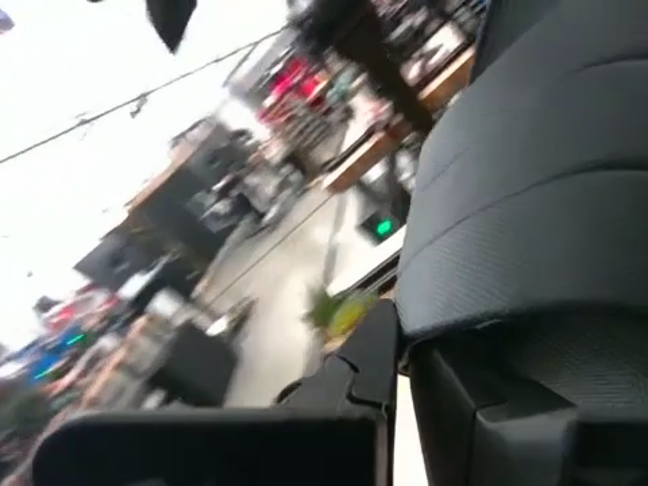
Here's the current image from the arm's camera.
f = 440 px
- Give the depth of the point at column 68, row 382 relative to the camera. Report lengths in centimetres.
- Roughly 373.3 centimetres.
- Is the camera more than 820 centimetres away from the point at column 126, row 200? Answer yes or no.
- no
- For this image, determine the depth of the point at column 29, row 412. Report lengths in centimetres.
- It's about 357.1 centimetres away.
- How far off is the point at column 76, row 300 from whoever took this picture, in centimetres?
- It's roughly 429.2 centimetres from the lens.
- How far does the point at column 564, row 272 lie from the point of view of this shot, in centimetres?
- About 6.9 centimetres.
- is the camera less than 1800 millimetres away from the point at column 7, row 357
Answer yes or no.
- no
